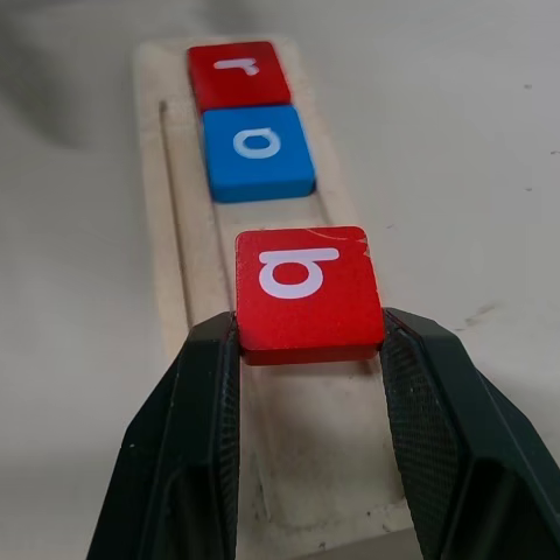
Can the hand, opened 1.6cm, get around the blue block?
Nope

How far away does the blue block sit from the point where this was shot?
13.7cm

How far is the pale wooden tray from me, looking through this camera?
10.1cm

